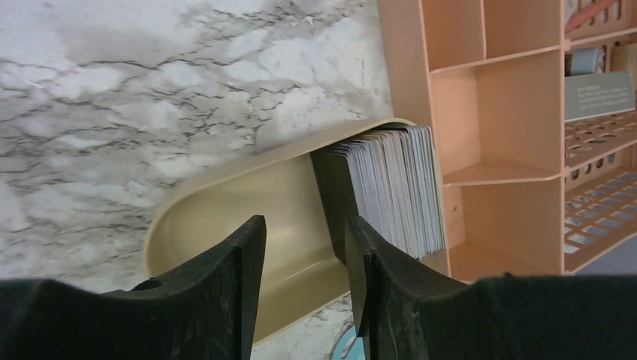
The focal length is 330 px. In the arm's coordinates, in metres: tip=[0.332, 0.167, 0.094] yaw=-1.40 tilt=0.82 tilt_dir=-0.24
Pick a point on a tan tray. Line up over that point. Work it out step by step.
Tan tray: pixel (264, 185)
Where the gripper would land: (264, 195)
Error right in the picture ~ 0.000 m
Error up in the picture ~ 0.006 m
Picture right, in the arm's axes = (cos(yaw), sin(yaw)) = (cos(-1.40), sin(-1.40)) = (0.170, -0.985)
Picture up, in the arm's axes = (-sin(yaw), cos(yaw)) = (0.985, 0.170)
Move = error right * picture right + error up * picture up = 0.000 * (0.170, -0.985) + 0.006 * (0.985, 0.170) = (0.006, 0.001) m
New position = tip + move = (0.332, 0.167) + (0.006, 0.001) = (0.338, 0.168) m
Distance to move = sqrt(0.006**2 + 0.001**2) = 0.006 m
Lined up to begin with (within 0.02 m)? 0.006 < 0.02, so yes
